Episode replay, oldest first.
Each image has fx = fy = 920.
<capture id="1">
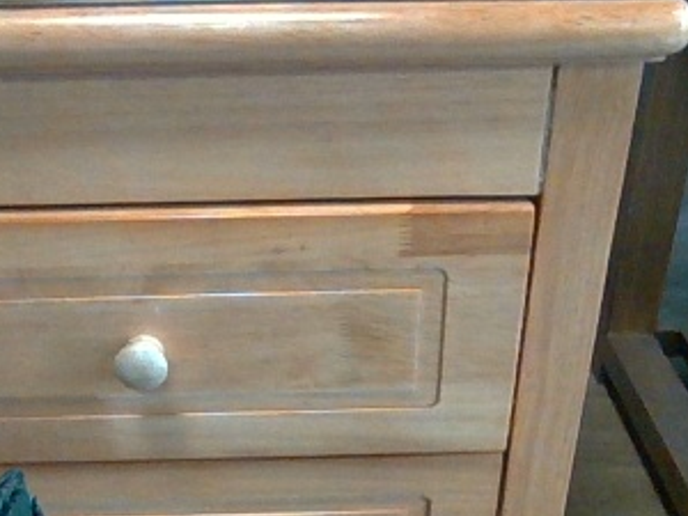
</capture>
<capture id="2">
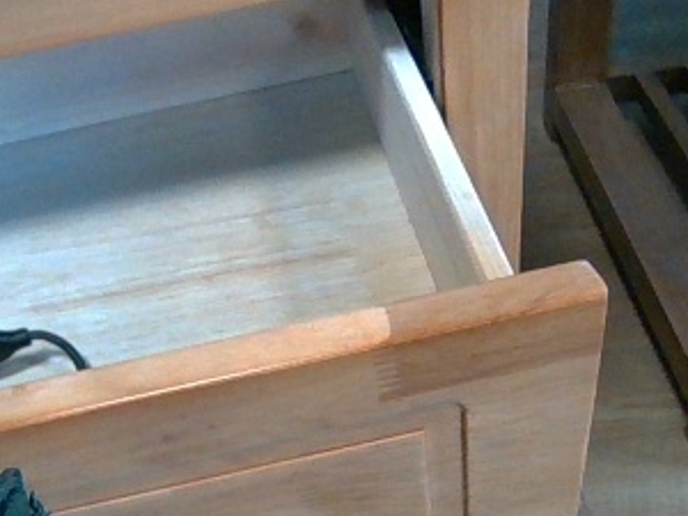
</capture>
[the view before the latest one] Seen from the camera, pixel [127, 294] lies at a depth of 41.8 cm.
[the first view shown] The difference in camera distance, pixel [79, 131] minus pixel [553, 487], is -13.8 cm.
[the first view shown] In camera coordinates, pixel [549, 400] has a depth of 47.6 cm.
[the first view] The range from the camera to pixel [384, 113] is 38.4 cm.
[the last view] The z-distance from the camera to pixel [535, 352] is 24.1 cm.
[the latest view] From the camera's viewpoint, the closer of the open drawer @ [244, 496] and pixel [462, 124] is the open drawer @ [244, 496].
